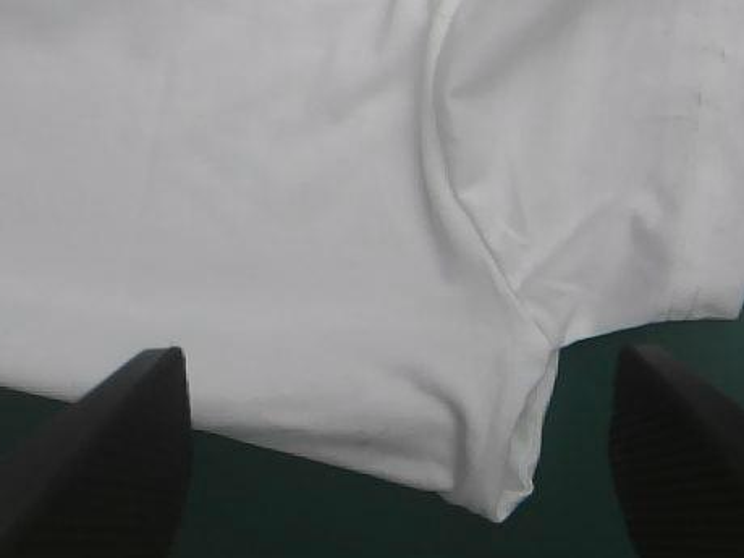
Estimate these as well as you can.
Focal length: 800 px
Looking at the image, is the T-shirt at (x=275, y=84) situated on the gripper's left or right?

left

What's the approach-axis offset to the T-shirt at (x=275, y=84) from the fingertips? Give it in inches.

7.1in

